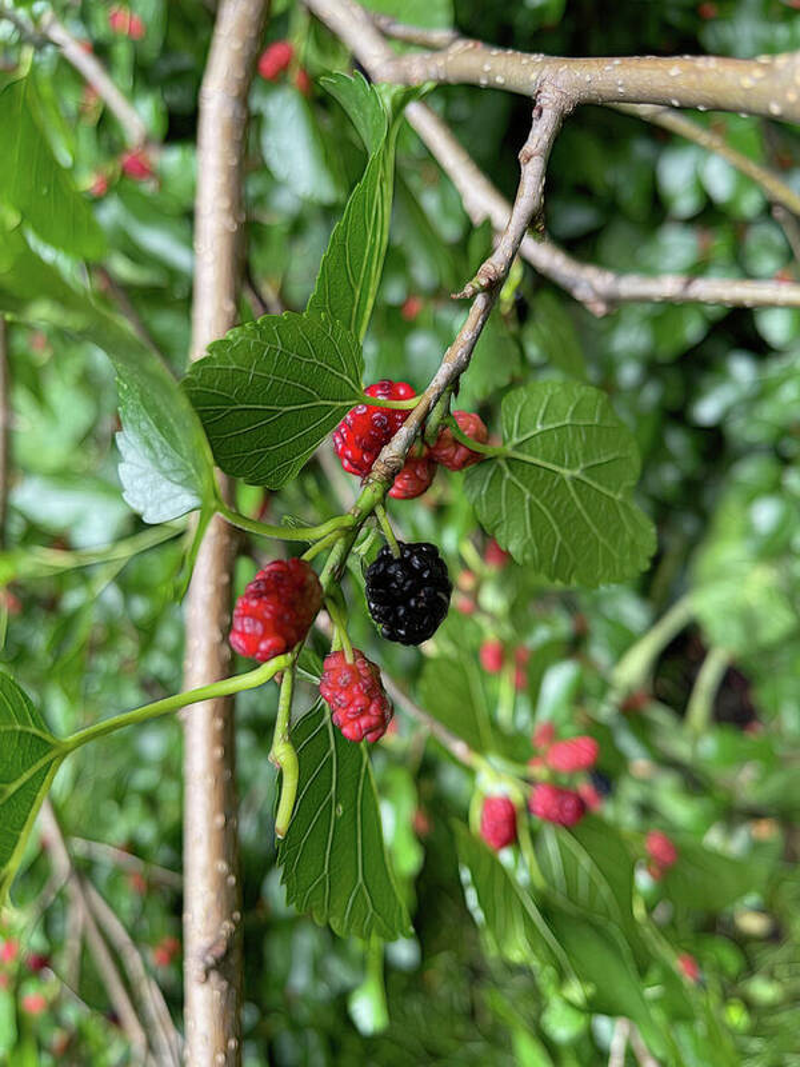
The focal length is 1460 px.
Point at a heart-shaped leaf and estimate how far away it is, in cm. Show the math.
Position in the image: (338, 836)
Opposite edges: (314, 708), (359, 935)
Size in pixels = √((359 - 314)² + (935 - 708)²) = 231 px
True size ≈ 4.6 cm
Depth = focal length × true size / size in pixels = 1460 × 4.6 / 231 = 29.1 cm
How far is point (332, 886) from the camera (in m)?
0.294
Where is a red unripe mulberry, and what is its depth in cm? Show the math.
Position in the image: (276, 610)
Opposite edges: (243, 655), (308, 564)
Size in pixels = √((308 - 243)² + (655 - 564)²) = 112 px
True size ≈ 2.0 cm
Depth = focal length × true size / size in pixels = 1460 × 2.0 / 112 = 26.1 cm
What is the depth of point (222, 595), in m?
0.367
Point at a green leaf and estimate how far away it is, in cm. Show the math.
Position in the image: (362, 211)
Opposite edges: (348, 328), (375, 91)
Size in pixels = √((375 - 348)² + (328 - 91)²) = 239 px
True size ≈ 4.5 cm
Depth = focal length × true size / size in pixels = 1460 × 4.5 / 239 = 27.5 cm
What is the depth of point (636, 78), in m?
0.259
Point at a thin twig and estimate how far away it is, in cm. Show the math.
Position in the image: (522, 202)
Opposite edges: (468, 298), (562, 106)
Size in pixels = √((562 - 468)² + (298 - 106)²) = 214 px
True size ≈ 3.8 cm
Depth = focal length × true size / size in pixels = 1460 × 3.8 / 214 = 25.9 cm
